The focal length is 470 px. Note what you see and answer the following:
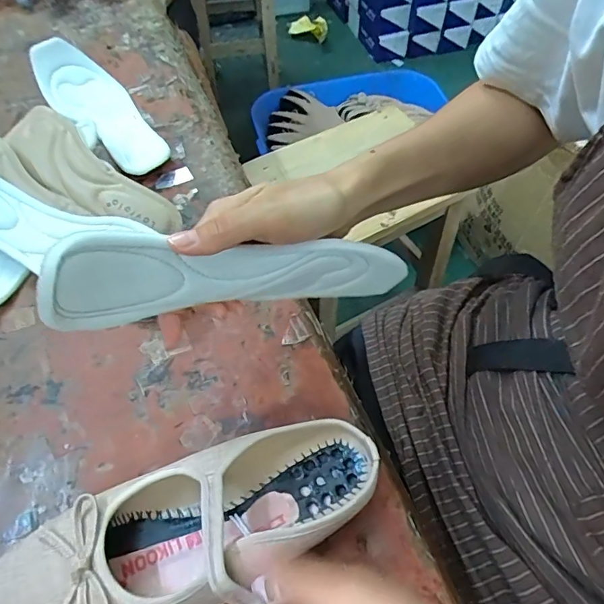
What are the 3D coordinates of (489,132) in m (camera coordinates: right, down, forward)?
(0.138, -0.125, 0.349)

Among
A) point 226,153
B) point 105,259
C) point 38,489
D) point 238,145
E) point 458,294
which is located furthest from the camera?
point 238,145

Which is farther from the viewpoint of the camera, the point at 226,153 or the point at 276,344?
the point at 226,153

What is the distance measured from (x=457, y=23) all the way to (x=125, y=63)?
1563 millimetres

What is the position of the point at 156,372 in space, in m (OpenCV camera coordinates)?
(-0.117, 0.057, 0.383)

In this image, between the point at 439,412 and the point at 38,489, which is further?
the point at 439,412

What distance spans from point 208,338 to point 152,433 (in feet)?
0.29

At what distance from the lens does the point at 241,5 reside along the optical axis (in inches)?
67.17

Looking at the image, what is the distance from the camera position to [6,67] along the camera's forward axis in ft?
2.02

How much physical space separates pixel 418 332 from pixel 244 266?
22.2 cm

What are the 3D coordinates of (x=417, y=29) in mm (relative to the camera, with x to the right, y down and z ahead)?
(425, -1001, 1748)

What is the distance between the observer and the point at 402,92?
161.8 cm

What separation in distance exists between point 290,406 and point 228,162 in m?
0.28

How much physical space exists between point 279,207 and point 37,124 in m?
0.36

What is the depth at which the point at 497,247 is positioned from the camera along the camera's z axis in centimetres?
112.2

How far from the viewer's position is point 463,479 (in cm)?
37.8

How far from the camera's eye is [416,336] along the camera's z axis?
1.482ft

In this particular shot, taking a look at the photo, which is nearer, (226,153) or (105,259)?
(105,259)

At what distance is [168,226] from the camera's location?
443mm

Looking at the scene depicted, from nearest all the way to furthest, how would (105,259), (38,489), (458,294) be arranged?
(105,259) → (38,489) → (458,294)

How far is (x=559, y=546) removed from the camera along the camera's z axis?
0.32 m

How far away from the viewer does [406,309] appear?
1.638ft

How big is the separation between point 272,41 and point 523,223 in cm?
95.9
